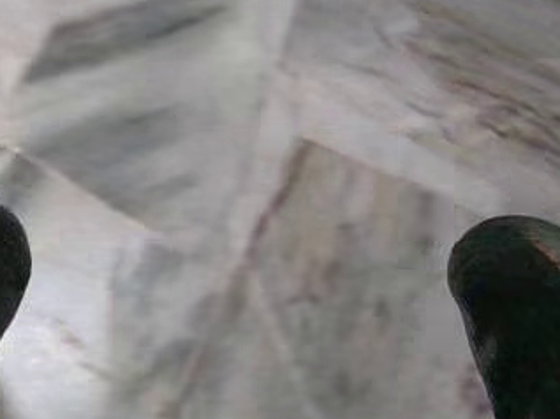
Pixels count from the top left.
What depth would a depth sensor at the camera report for the marble floor at 312,370 in inches? Roughly is fine. Use a full sentence. -> The depth at the marble floor at 312,370 is 34 in.
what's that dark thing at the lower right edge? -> It's a dark, rounded tip, most likely one of the gripper's fingers.
i need the depth for the spot at 187,101
I need it in inches. Roughly is fine. Use a full sentence. -> In this image, the depth of the spot at 187,101 is roughly 38 in.
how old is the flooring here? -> Can't tell the floor's age from a photo.
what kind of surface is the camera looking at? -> A marble-look floor in grey and white with some brownish veining.
does the spot at 488,90 sit further than 20 in away from the lens
(yes/no) -> yes
